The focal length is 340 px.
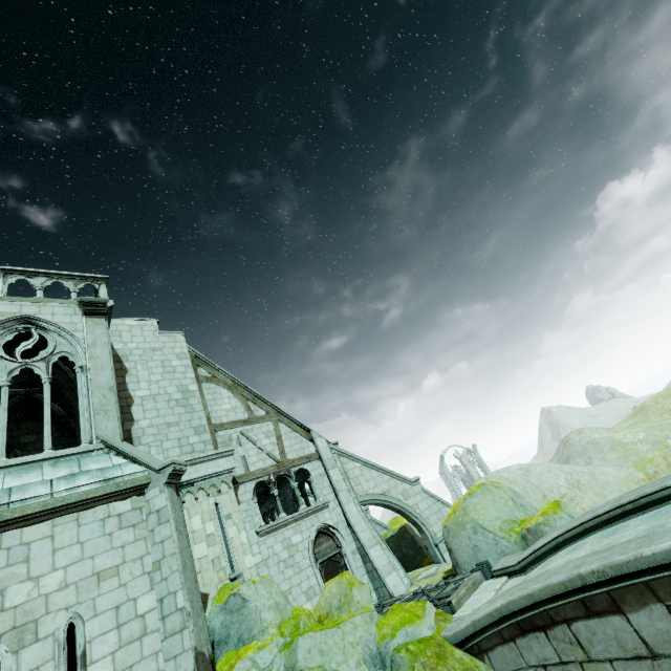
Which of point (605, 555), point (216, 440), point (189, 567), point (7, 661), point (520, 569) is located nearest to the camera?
point (605, 555)

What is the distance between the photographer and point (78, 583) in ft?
21.0

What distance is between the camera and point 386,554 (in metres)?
14.5

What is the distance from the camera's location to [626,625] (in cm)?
480

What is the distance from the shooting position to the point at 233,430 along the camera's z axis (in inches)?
577

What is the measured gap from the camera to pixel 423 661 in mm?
6434

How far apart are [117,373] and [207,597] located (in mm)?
8390

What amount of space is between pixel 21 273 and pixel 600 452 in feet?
188

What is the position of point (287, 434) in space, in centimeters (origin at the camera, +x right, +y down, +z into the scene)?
(-227, 471, 1595)

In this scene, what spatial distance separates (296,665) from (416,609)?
2.77 meters

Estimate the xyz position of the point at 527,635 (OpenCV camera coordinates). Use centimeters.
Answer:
(332, 518, 579)

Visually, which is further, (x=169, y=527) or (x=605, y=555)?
(x=169, y=527)

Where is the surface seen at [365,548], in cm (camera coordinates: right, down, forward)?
(122, 872, 1371)

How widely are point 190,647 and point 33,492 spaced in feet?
14.4

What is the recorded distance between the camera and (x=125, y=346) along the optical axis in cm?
1391

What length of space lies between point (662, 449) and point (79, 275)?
5518 centimetres

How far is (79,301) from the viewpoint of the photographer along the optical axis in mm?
10695

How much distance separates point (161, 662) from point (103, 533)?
8.77 feet

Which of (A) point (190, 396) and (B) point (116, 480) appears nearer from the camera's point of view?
(B) point (116, 480)

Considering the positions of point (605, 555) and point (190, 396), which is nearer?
point (605, 555)

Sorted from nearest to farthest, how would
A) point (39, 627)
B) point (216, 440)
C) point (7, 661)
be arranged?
point (7, 661), point (39, 627), point (216, 440)

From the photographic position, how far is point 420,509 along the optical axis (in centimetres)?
1703

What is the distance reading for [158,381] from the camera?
539 inches
